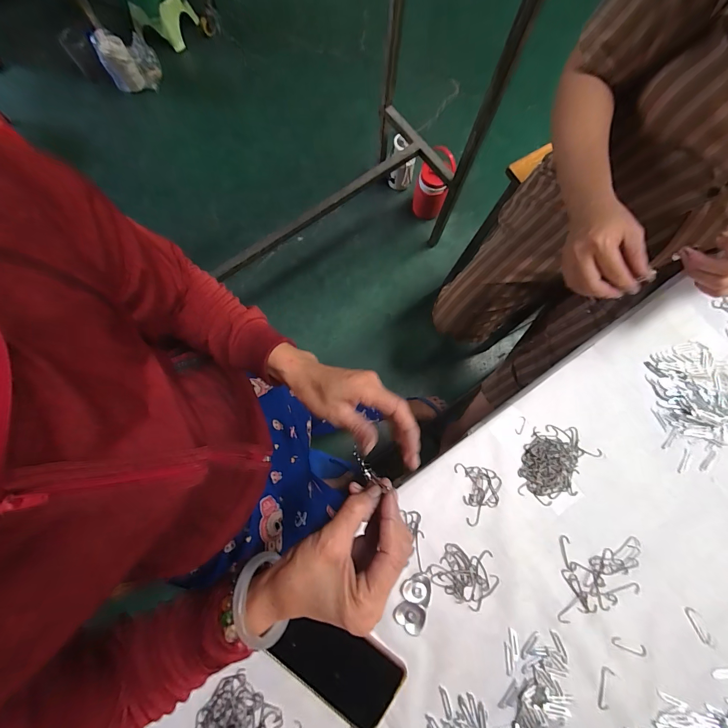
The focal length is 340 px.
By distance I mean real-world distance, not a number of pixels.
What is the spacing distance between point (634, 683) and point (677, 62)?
0.722 m

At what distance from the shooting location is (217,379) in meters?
0.417

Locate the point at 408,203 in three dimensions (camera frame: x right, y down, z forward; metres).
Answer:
(0.194, -0.692, 1.448)

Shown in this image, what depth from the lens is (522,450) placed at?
0.441 meters

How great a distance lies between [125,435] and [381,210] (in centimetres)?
141.9

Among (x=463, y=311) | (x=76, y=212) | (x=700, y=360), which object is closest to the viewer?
(x=76, y=212)

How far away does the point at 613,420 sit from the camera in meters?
0.452

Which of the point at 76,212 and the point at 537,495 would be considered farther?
the point at 537,495

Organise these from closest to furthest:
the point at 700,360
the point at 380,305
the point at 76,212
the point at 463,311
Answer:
1. the point at 76,212
2. the point at 700,360
3. the point at 463,311
4. the point at 380,305

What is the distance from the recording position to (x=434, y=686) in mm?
378

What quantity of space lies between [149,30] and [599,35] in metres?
1.638

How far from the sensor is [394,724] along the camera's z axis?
0.369 meters

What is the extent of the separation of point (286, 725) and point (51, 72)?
2.054 meters

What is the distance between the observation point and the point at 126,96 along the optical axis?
1.276 metres

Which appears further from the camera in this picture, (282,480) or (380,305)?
(380,305)

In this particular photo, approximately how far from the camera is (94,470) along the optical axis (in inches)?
9.33

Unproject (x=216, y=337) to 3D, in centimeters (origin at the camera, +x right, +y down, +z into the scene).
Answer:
(-16.0, -2.8, 36.2)

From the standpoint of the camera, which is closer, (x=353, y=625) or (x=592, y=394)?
(x=353, y=625)

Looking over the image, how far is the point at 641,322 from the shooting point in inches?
18.85

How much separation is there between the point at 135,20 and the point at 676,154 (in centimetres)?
175.9

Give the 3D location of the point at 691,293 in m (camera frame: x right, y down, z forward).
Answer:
(0.478, -0.103, 0.489)

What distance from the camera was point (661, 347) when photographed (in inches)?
18.63

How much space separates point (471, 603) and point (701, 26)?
0.697m
